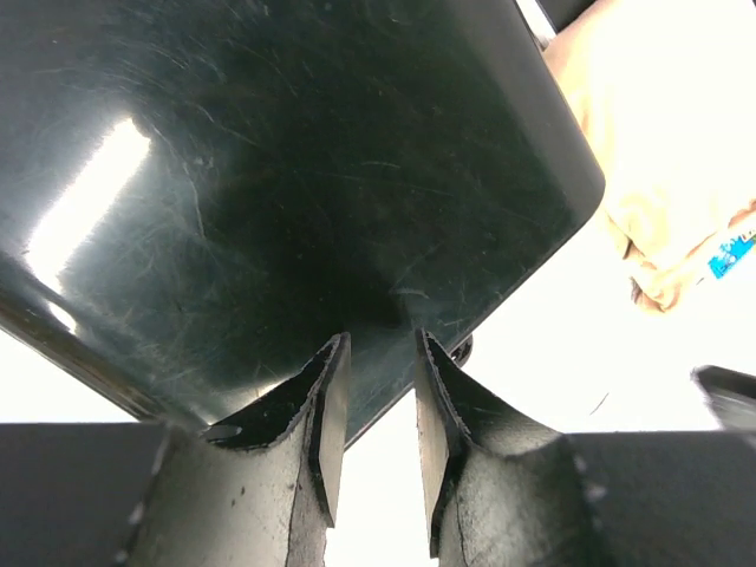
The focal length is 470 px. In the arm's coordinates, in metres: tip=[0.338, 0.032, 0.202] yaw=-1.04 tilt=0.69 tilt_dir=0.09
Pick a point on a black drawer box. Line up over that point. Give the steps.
Black drawer box: at (295, 154)
Spot straight below the gripper: (374, 337)
Offset right in the picture ≈ -0.023 m
Offset up in the picture ≈ 0.059 m
Picture right, in the arm's axes = (cos(yaw), sin(yaw)) = (cos(-1.04), sin(-1.04)) = (0.506, -0.862)
Picture up, in the arm's axes = (-sin(yaw), cos(yaw)) = (0.862, 0.506)
Move = offset right × picture right + offset up × picture up = -0.023 × (0.506, -0.862) + 0.059 × (0.862, 0.506) = (0.039, 0.050) m
New position = tip + move = (0.338, 0.032) + (0.039, 0.050) = (0.377, 0.082) m
Length of the move = √(0.039² + 0.050²) = 0.063 m
Already lined up (within 0.02 m)? 0.063 ≥ 0.02, so no
